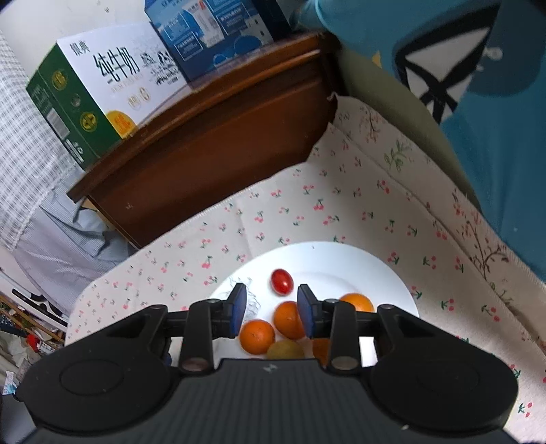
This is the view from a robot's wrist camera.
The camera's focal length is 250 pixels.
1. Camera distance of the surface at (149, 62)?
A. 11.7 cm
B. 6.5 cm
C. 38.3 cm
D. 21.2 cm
C
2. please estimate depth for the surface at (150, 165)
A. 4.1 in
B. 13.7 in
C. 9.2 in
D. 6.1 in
B
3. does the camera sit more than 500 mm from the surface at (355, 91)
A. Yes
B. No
B
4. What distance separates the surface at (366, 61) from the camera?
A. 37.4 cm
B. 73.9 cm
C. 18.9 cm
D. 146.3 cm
C
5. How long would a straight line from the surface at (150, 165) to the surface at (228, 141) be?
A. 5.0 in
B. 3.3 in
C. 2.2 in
A
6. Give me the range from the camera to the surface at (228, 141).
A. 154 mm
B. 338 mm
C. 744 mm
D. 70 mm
B
